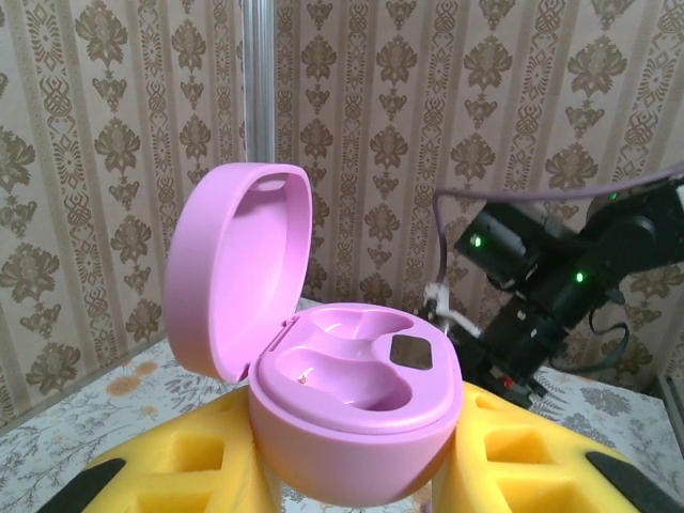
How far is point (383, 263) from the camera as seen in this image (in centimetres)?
78.2

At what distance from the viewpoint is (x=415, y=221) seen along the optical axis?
0.727 m

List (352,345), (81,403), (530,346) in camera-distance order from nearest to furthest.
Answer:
(352,345) < (530,346) < (81,403)

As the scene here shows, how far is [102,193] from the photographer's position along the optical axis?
0.555 metres

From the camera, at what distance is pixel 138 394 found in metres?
0.535

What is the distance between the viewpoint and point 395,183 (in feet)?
2.364

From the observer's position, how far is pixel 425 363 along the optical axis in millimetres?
86

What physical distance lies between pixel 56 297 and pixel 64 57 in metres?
0.292

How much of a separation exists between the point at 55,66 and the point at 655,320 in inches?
33.85

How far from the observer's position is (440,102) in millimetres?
647

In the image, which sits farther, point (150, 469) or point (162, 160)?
point (162, 160)

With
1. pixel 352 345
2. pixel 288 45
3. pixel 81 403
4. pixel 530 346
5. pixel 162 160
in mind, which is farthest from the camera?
pixel 288 45

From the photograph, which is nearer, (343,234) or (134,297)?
(134,297)

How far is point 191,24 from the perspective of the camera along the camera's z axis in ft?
2.053

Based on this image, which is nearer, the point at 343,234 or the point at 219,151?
the point at 219,151

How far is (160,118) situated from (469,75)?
463 millimetres

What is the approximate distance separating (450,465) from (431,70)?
664mm

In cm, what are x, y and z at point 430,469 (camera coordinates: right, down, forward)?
(1.5, 3.8, 7.5)

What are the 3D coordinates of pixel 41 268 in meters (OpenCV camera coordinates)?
(-0.373, 0.014, 0.505)

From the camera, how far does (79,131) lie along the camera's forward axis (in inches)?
20.16

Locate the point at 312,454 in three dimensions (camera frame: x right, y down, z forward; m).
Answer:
(-0.006, 0.033, 0.070)

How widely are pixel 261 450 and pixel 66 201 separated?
56.1 cm

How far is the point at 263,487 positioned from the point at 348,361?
2.8cm
